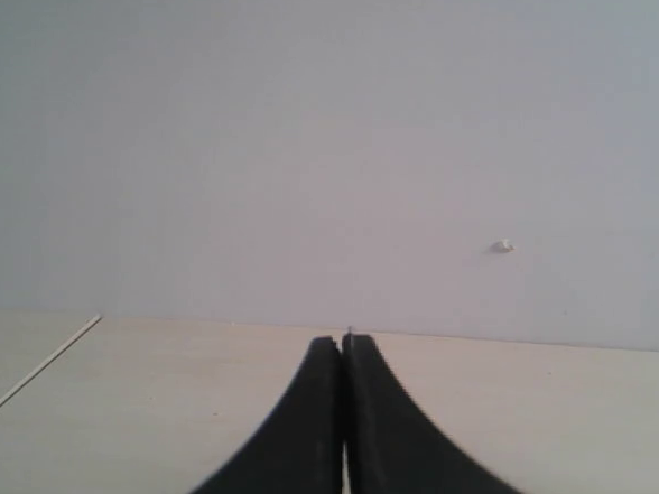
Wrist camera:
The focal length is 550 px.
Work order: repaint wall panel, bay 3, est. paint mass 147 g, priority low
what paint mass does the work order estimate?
147 g
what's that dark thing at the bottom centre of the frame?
It's the black gripper, with its fingers pointing away from the camera.
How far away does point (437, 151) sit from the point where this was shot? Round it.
63 cm
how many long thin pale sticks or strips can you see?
Just one
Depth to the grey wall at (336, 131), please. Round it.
63 cm
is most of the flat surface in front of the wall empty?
Yes, mostly empty
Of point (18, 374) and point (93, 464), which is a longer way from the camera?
point (18, 374)
